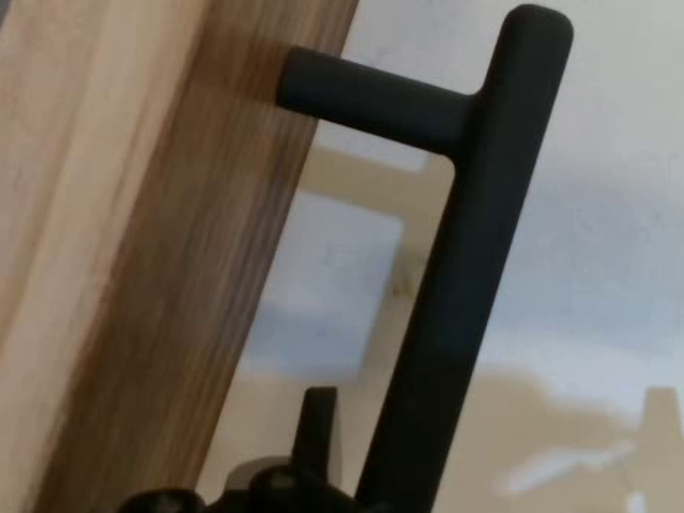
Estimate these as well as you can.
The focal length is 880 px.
**Question:** nearer the camera? the handle near (465, 271) or the spot at pixel (263, 278)
**Answer:** The handle near (465, 271)

**Question:** Distance between the spot at pixel (496, 322) and the handle near (465, 271) please
(Unit: m)
**Answer:** 0.077 m

**Question:** Which is further off, the spot at pixel (103, 219) or the spot at pixel (468, 127)?
**Answer:** The spot at pixel (468, 127)

**Question:** What's the depth to the spot at pixel (369, 336)? (Unit: m)
**Answer:** 0.242 m

